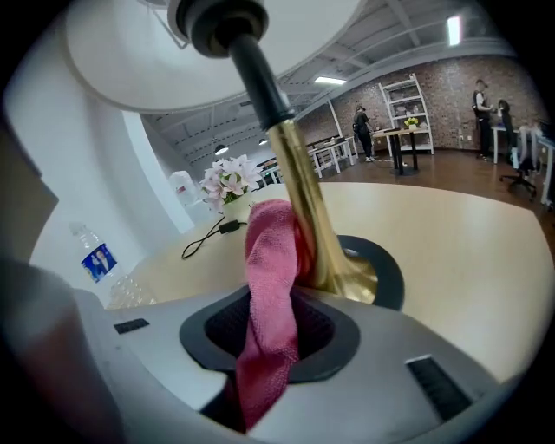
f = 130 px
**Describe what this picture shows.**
A wrist camera view shows a gripper with a pink cloth against a gold and black lamp on a pale table, with flowers, a plastic bottle and people in a large brick-walled room behind.

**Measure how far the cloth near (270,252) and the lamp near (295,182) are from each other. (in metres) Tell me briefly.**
Best guess: 0.05 m.

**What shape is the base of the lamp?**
Round

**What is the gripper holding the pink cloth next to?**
The pink cloth is next to the gold stem of the lamp.

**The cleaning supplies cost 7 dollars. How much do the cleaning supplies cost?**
The cleaning supplies cost 7 dollars.

